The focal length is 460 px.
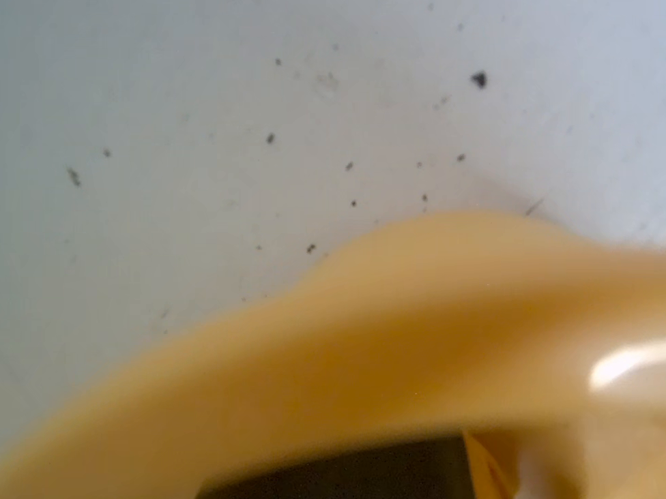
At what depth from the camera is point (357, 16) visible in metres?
0.075

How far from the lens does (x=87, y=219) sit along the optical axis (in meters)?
0.092

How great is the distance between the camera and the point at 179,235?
0.090 meters

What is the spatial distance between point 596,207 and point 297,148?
0.171ft

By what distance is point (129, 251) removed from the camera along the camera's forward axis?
93 millimetres

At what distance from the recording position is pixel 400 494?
67mm

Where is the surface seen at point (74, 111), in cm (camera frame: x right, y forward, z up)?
(-4.4, 8.7, 2.2)

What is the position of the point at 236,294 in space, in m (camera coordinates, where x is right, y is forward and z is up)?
(-0.018, 0.091, -0.009)

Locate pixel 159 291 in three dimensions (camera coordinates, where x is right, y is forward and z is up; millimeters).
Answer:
(-33, 94, -8)

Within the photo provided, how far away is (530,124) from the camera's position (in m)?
0.074

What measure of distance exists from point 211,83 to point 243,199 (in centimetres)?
1.8

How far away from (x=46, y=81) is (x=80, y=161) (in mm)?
13

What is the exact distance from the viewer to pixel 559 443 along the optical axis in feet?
0.290

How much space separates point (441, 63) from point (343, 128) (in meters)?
0.019

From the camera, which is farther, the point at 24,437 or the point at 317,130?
the point at 24,437

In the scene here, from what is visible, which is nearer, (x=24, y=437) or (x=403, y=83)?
(x=403, y=83)

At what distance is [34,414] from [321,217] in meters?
0.079

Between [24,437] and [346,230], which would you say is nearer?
[346,230]

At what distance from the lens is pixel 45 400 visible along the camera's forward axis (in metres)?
0.106

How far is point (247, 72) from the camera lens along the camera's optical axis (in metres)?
0.080

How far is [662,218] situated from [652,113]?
1.6 centimetres
